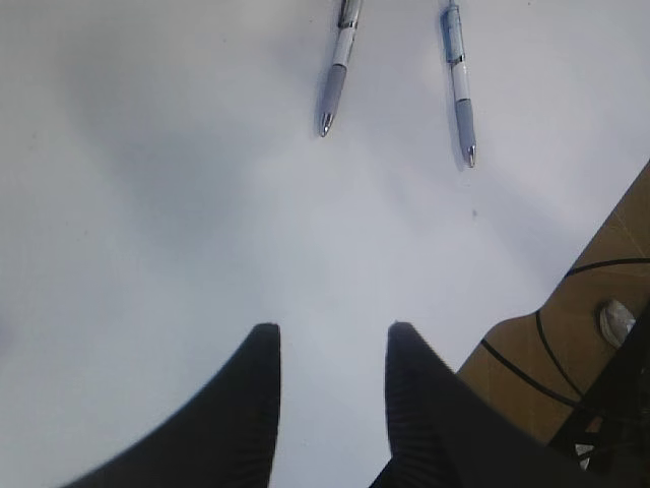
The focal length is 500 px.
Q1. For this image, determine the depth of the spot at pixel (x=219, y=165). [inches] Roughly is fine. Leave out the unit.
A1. 13

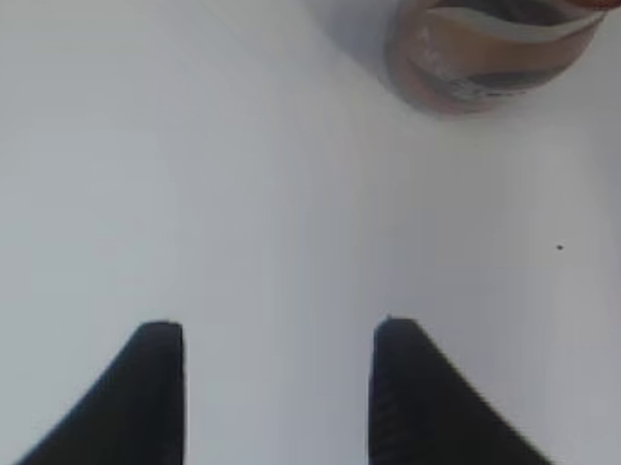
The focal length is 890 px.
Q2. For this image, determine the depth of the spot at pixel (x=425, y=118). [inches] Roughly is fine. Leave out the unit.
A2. 15

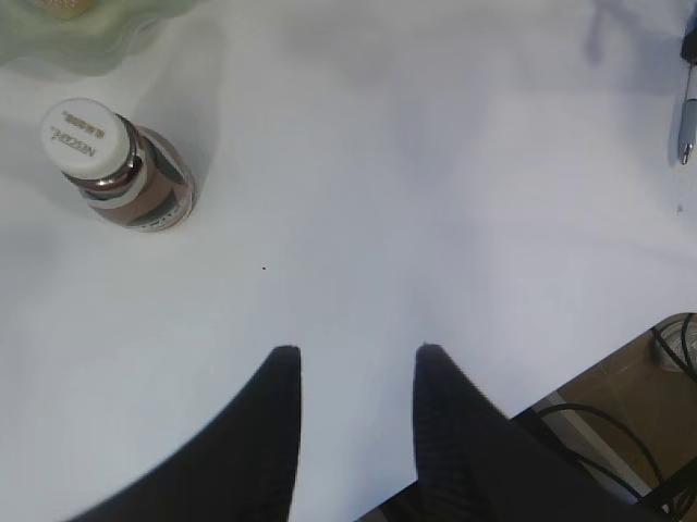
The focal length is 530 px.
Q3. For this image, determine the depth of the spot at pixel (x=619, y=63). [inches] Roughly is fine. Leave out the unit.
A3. 18

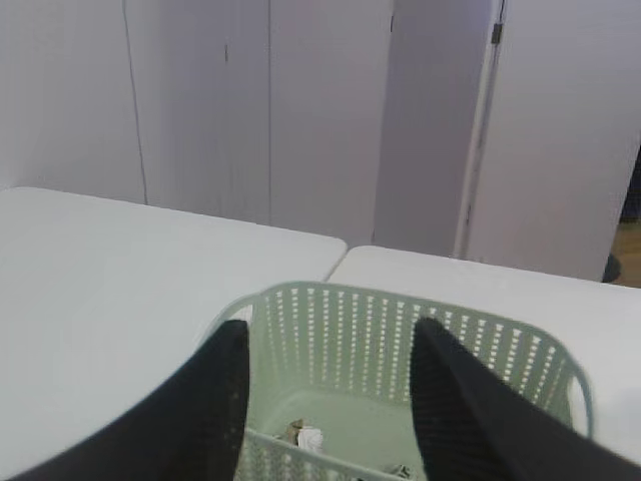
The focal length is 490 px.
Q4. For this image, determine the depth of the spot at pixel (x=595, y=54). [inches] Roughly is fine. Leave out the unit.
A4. 44

